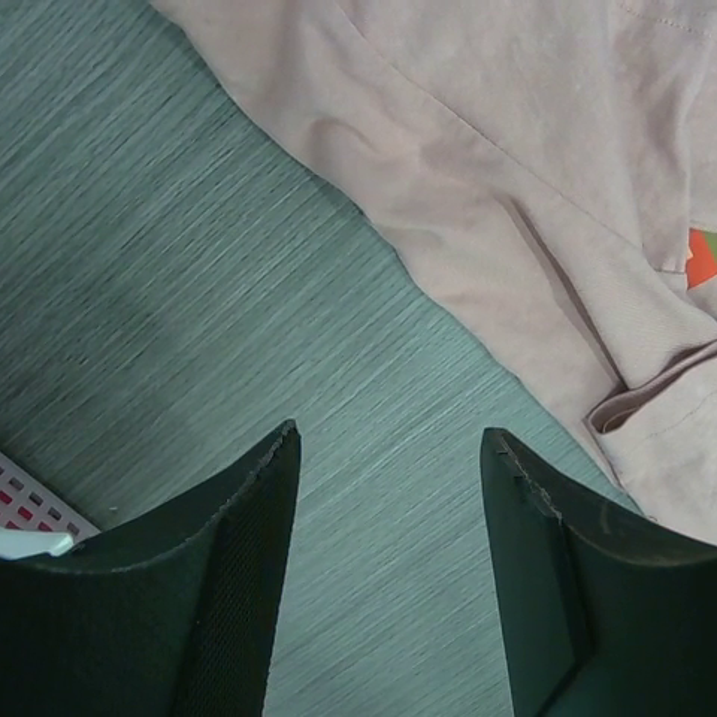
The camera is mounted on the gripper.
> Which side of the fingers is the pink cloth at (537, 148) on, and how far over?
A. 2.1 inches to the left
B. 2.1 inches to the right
B. 2.1 inches to the right
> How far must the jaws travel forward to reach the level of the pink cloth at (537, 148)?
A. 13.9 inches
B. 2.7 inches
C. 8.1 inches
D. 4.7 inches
D. 4.7 inches
